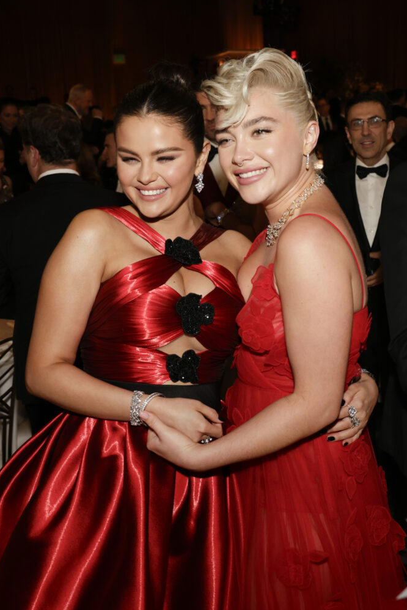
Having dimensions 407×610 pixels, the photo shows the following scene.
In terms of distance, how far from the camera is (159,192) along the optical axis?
1.56 meters

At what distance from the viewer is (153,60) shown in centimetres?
1454

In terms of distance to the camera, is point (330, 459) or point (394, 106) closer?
point (330, 459)

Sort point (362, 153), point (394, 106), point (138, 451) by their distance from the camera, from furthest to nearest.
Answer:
1. point (394, 106)
2. point (362, 153)
3. point (138, 451)

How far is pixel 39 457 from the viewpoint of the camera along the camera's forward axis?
5.17 feet

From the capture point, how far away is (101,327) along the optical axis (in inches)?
61.0

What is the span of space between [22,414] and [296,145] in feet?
8.82

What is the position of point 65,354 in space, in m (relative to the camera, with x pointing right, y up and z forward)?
(-0.34, -0.12, 1.49)

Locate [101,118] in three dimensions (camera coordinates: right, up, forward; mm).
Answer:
(-1555, 2843, 9294)

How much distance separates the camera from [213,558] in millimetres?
1429

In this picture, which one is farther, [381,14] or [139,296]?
[381,14]

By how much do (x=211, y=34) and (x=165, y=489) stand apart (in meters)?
15.6

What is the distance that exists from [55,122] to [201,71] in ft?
39.5

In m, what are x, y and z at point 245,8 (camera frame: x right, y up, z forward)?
(0.83, 5.89, 12.10)

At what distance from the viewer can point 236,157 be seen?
1.37m

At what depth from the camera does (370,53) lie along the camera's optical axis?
13.6 m

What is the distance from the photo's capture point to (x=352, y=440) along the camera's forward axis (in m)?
1.43

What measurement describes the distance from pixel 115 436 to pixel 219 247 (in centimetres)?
61

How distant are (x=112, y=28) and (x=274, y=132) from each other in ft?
47.3

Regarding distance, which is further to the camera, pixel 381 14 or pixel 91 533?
pixel 381 14

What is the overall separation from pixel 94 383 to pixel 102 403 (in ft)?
0.17

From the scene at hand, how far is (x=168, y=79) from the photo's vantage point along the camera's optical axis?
164cm

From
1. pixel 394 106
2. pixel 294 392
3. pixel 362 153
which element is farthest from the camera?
pixel 394 106
